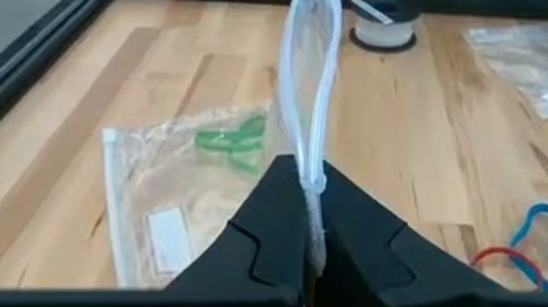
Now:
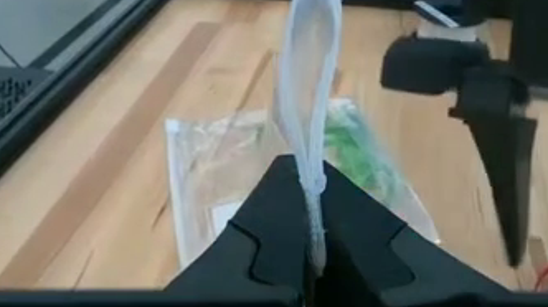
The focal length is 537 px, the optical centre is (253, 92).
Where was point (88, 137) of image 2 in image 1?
[22, 151]
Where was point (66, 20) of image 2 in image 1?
[11, 29]
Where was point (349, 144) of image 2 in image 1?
hidden
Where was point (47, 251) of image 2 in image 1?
out of view
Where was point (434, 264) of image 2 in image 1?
on the gripper
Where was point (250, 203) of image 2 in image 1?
on the gripper
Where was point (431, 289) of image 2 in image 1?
on the gripper
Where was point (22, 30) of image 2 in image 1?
out of view
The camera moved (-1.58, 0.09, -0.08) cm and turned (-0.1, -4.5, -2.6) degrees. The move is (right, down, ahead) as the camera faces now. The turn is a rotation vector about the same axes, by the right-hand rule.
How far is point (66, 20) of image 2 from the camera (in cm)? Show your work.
In image 1: (11, 29)
Lens distortion: small
Corrected for the turn = (11, 29) rotated by (0.1, 4.5, 2.6) degrees = (63, 20)
Disparity in x = 63 - 66 = -3 px, too small to triangulate
Estimated depth ≈ 227.6 cm
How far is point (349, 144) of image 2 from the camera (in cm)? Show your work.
In image 1: hidden, so can't triangulate
Estimated depth ≈ 40.0 cm
